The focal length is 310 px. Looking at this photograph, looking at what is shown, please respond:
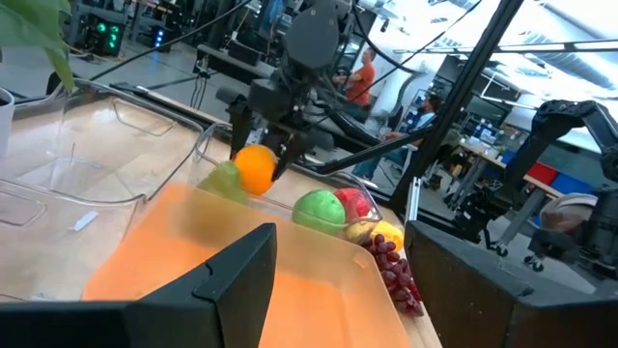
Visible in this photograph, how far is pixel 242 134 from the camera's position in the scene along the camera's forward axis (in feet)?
1.448

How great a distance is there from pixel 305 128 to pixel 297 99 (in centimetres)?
5.0

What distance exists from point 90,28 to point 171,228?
16.005 feet

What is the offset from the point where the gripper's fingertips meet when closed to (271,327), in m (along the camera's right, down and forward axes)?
(-0.049, 0.129, 0.197)

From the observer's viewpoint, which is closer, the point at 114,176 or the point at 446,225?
the point at 114,176

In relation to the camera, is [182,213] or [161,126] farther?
[161,126]

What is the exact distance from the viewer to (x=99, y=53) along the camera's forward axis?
415.6 cm

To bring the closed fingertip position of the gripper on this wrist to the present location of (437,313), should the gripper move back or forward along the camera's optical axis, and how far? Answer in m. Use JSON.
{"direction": "back", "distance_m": 0.025}

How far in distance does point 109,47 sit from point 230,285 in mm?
5287

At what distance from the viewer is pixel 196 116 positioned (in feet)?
2.531

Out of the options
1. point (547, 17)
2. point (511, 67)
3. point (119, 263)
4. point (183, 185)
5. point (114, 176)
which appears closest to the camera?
point (119, 263)

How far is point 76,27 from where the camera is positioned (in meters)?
3.818

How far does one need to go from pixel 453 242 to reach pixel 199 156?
13.24 inches

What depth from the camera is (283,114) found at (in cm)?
39.7

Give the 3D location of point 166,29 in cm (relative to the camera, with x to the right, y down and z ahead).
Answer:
(-206.0, -209.8, 440.6)

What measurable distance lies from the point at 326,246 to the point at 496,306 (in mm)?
333

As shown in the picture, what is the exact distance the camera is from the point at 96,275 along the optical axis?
25.6 centimetres

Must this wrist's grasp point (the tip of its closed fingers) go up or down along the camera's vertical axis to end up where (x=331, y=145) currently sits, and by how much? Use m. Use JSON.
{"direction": "up", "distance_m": 0.062}

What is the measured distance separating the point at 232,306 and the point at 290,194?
564mm

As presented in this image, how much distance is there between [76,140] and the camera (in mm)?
465

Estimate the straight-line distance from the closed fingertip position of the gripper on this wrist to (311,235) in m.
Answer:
0.276

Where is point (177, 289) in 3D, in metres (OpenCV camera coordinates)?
(-0.027, 0.022, 0.062)

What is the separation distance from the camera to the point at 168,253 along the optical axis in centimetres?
33.7

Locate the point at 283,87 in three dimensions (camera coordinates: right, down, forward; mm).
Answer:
(-34, -109, 381)

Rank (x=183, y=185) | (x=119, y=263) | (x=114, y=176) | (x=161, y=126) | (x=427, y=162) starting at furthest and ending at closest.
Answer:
(x=427, y=162) → (x=161, y=126) → (x=114, y=176) → (x=183, y=185) → (x=119, y=263)

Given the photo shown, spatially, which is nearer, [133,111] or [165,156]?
[165,156]

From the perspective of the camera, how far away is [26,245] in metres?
0.276
